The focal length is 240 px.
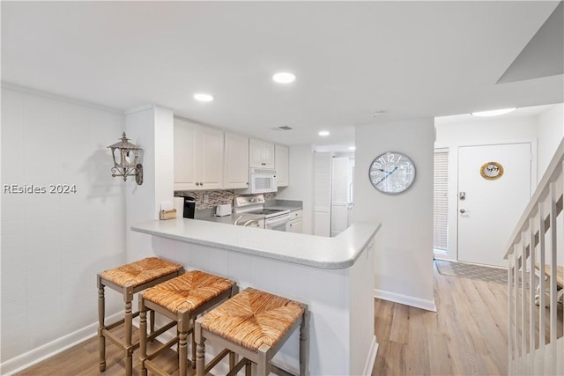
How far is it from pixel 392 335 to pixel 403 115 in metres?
2.20

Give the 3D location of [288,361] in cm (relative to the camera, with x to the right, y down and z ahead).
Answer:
(4, 112, 154)

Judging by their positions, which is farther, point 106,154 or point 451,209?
point 451,209

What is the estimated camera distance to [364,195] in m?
3.00

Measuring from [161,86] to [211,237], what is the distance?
1189 millimetres

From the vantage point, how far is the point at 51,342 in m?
1.96

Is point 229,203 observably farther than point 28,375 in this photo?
Yes

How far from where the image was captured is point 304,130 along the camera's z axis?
3357mm

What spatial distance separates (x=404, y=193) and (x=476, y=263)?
250 cm

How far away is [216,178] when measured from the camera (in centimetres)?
312

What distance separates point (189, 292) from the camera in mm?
1497

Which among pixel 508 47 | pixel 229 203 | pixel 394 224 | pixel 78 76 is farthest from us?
pixel 229 203

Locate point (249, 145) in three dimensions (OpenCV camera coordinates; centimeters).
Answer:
(-51, -67, 376)

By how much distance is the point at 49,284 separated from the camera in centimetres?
196

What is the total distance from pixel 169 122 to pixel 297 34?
166 centimetres

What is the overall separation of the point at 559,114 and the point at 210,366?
181 inches

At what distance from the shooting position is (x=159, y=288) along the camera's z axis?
1.54 meters

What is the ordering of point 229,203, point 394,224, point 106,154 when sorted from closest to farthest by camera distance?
point 106,154 → point 394,224 → point 229,203

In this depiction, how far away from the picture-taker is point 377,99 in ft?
6.71

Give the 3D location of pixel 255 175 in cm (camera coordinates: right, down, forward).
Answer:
(-44, -20, 386)

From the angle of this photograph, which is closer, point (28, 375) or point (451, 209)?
point (28, 375)

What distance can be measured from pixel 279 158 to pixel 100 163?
113 inches

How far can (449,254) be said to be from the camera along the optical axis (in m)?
4.20
